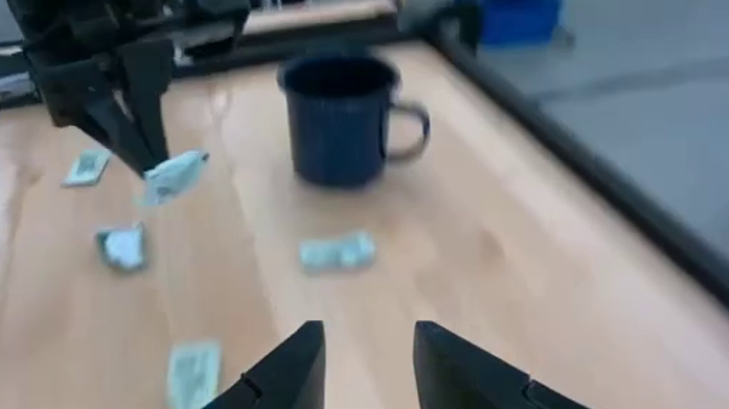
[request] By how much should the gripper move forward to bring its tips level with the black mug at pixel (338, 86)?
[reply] 35.8 centimetres
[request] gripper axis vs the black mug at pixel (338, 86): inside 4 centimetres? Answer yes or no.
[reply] no
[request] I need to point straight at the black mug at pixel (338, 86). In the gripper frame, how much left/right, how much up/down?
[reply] 0.4 centimetres right, 5.6 centimetres up
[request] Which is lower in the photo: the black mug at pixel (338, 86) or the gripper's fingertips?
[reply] the gripper's fingertips
